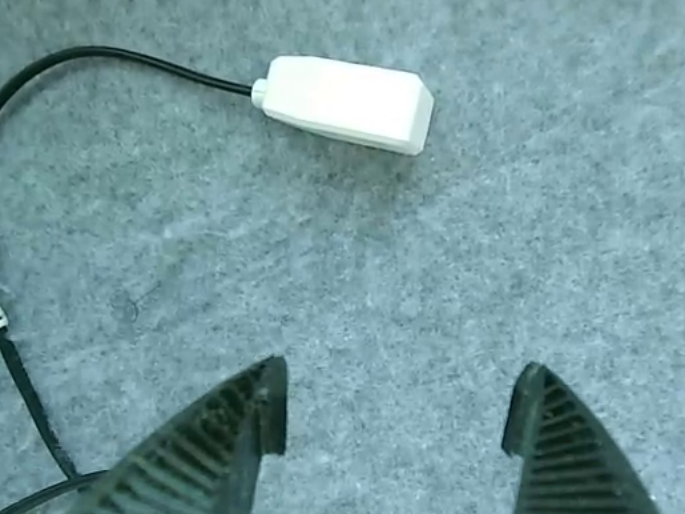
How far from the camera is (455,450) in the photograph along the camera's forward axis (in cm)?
21.3

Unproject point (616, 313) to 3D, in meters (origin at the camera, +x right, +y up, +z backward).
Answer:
(0.093, -0.019, -0.206)

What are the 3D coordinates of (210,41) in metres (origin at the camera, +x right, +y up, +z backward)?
(-0.047, 0.077, -0.217)

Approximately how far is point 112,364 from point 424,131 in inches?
5.58

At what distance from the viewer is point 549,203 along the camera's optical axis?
0.207 meters

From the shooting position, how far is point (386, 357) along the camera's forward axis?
8.41 inches

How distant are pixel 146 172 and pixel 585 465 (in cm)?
17.8

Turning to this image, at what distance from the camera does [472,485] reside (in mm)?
212

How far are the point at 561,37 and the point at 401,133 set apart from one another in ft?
0.241

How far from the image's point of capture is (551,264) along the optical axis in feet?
0.682

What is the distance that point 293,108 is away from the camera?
186mm

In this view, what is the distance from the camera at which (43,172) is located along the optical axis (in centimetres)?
22.5

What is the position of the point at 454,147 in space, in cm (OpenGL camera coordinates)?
(3.9, 3.8, -21.0)

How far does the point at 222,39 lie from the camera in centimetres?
21.7

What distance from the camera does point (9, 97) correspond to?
0.741 ft

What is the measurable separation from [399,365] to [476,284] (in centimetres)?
4.0

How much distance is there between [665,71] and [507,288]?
0.088 metres

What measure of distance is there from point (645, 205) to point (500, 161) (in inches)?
1.97
